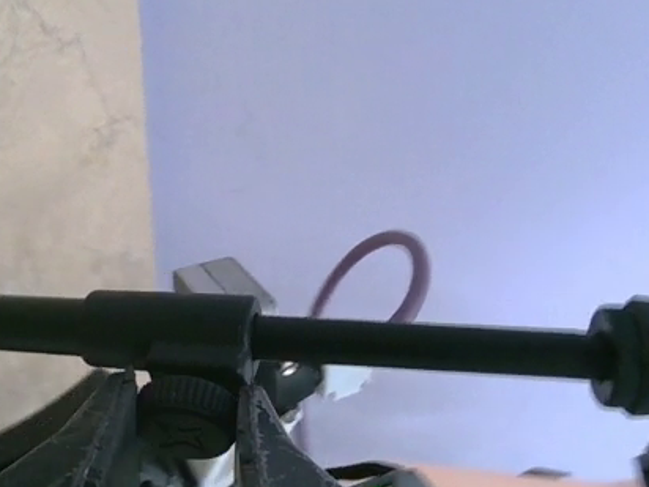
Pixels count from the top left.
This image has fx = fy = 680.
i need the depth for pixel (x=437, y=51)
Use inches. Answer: 20.6
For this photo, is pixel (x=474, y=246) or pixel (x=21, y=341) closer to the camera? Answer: pixel (x=21, y=341)
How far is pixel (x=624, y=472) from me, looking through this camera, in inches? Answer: 24.1
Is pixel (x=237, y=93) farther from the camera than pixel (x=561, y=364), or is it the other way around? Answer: pixel (x=237, y=93)
